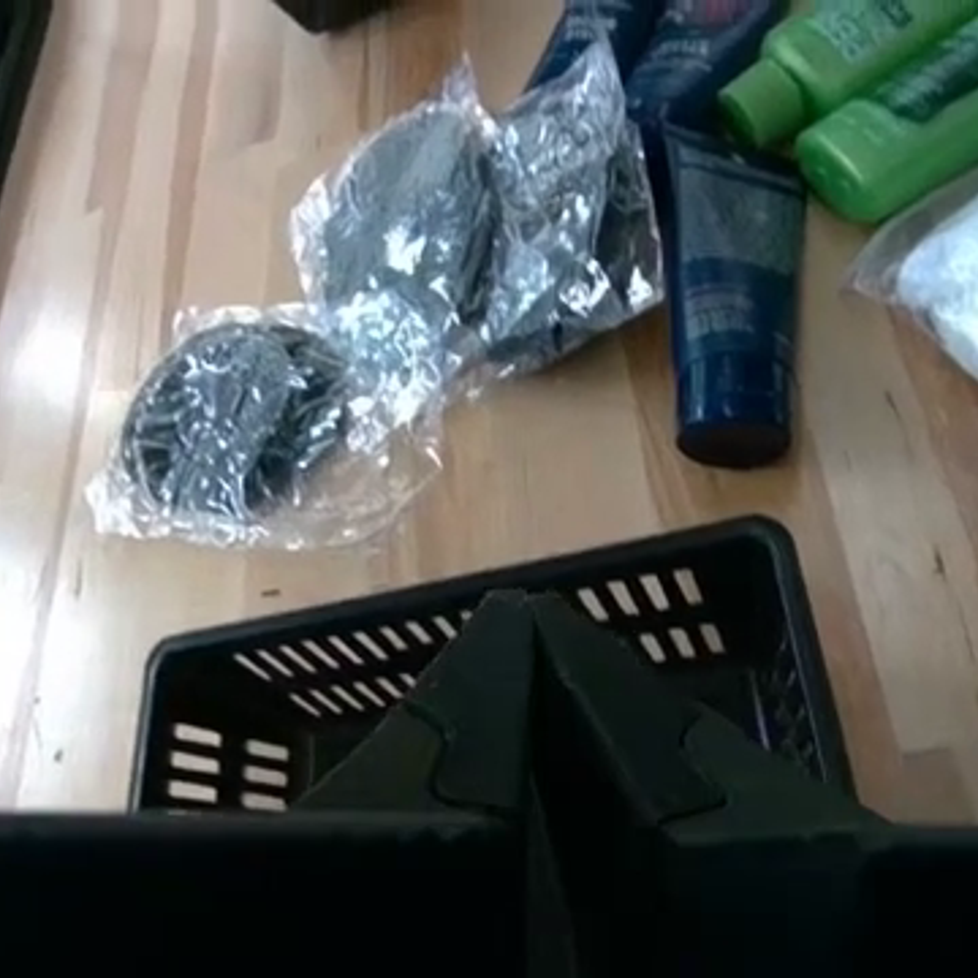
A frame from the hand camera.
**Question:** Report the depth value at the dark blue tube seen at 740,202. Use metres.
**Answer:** I'd say 0.242m.

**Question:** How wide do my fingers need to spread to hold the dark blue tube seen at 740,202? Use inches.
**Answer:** I'd put it at 1.3in.

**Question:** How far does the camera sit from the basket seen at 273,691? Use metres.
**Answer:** About 0.236m.

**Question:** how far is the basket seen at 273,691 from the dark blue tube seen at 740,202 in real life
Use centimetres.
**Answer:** Somewhere around 18.5cm.

